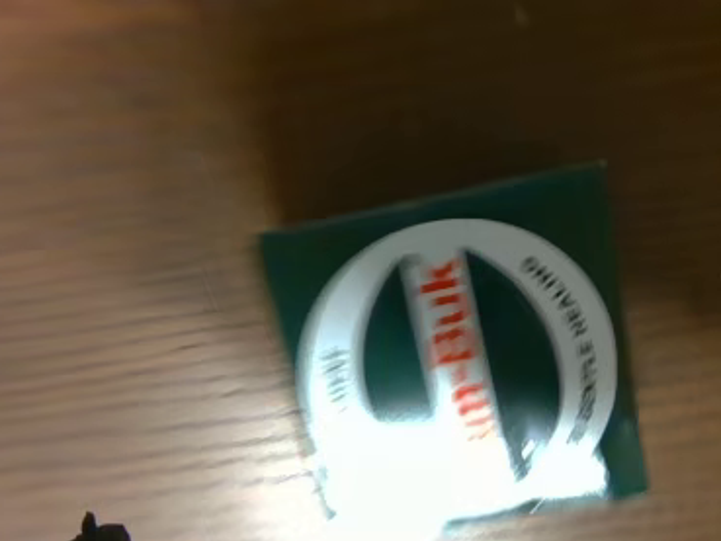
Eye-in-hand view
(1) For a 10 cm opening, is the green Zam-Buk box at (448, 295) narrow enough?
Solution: Yes.
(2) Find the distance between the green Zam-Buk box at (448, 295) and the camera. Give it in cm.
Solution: 11.2
